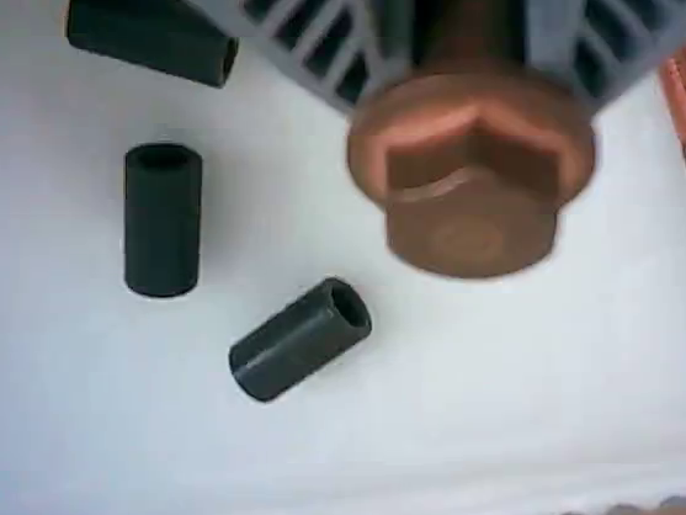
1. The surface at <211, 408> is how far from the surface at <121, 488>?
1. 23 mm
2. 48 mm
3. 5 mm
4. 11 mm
2
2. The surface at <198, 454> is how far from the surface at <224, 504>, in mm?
23 mm.
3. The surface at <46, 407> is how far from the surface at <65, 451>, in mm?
21 mm.
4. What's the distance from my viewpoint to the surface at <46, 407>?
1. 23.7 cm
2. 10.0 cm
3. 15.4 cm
1
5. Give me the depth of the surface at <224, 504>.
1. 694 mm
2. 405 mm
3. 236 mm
3
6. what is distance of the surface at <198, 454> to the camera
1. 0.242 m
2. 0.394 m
1
